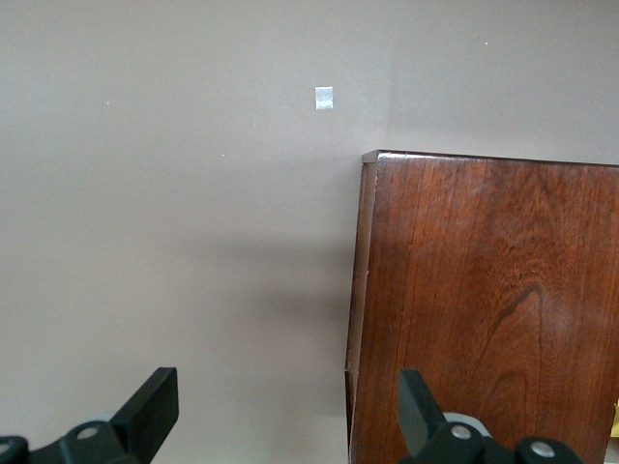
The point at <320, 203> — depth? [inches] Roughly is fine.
22 in

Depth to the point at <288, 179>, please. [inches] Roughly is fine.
21 in

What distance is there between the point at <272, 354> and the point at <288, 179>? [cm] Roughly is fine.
28 cm

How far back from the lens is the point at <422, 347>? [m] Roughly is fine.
0.36 m

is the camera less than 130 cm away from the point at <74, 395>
Yes

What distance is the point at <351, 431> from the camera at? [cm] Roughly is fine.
39 cm

